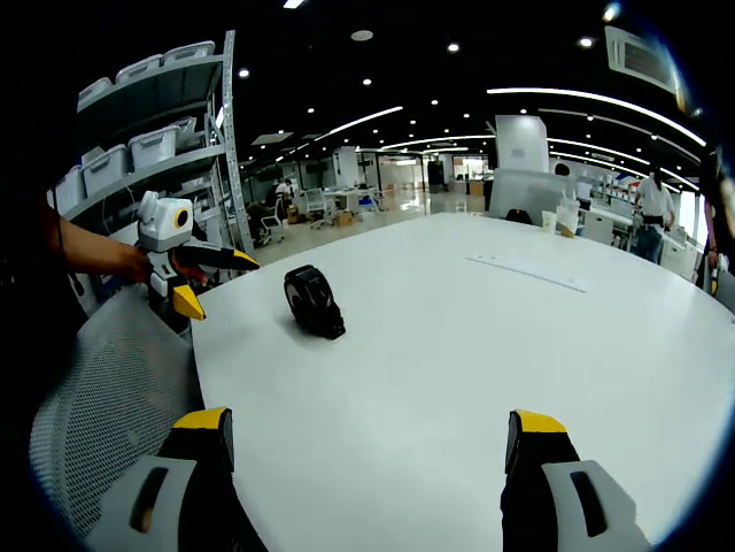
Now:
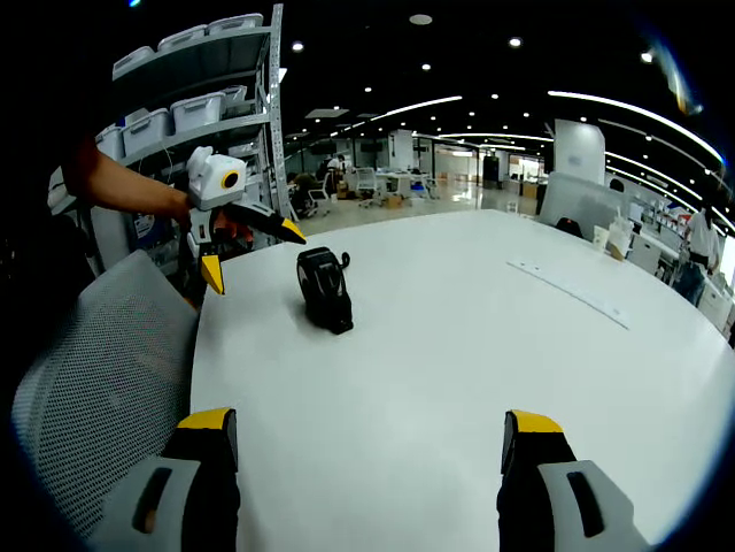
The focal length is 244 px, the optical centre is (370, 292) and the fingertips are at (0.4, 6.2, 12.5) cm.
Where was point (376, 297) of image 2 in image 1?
[357, 305]
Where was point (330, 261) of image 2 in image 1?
[317, 276]
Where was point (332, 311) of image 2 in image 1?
[325, 319]
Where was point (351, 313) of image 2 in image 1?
[342, 319]
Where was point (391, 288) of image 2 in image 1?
[368, 295]
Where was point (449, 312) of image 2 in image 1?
[425, 306]
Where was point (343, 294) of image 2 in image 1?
[332, 305]
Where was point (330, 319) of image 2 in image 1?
[324, 327]
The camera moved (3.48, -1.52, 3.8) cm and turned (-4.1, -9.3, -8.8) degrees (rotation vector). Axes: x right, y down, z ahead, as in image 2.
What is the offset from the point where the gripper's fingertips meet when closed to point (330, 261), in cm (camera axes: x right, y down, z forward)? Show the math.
In image 1: (317, 276)
Lens distortion: small
Corrected for the turn = (317, 276) rotated by (4.1, 9.3, 8.8) degrees = (361, 254)
Disparity in x = 361 − 330 = 31 px
Pixels from centre = 361 − 370 = -9 px
Depth = (focal length × move right − pixels from centre × move ahead) ÷ disparity = (244 × 3.48 − (-9) × 3.8) ÷ 31 = (849.12 − (-34.2)) ÷ 31 = 883.32 ÷ 31 = 28.5 cm
Right of the camera = (x − centre x) × depth ÷ focal length = (330 − 370) × 28.5 ÷ 244 = -4.7 cm
Down from the camera = (y − centre y) × depth ÷ focal length = (261 − 292) × 28.5 ÷ 244 = -3.6 cm
From the fingertips = (right, down, depth) − fingertips = (-4.7, -3.6, 28.5) − (0.4, 6.2, 12.5) = (-5.1, -9.8, 16.0) cm
Would closing now pinch that exact spot? no
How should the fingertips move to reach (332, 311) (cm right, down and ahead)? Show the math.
In image 1: (325, 319)
Lens distortion: small
Corrected for the turn = (325, 319) rotated by (4.1, 9.3, 8.8) degrees = (363, 297)
Disparity in x = 363 − 332 = 31 px
Pixels from centre = 363 − 370 = -7 px
Depth = (focal length × move right − pixels from centre × move ahead) ÷ disparity = (244 × 3.48 − (-7) × 3.8) ÷ 31 = (849.12 − (-26.6)) ÷ 31 = 875.72 ÷ 31 = 28.2 cm
Right of the camera = (x − centre x) × depth ÷ focal length = (332 − 370) × 28.2 ÷ 244 = -4.4 cm
Down from the camera = (y − centre y) × depth ÷ focal length = (311 − 292) × 28.2 ÷ 244 = 2.2 cm
From the fingertips = (right, down, depth) − fingertips = (-4.4, 2.2, 28.2) − (0.4, 6.2, 12.5) = (-4.8, -4.0, 15.7) cm
Would closing now pinch that exact spot? no
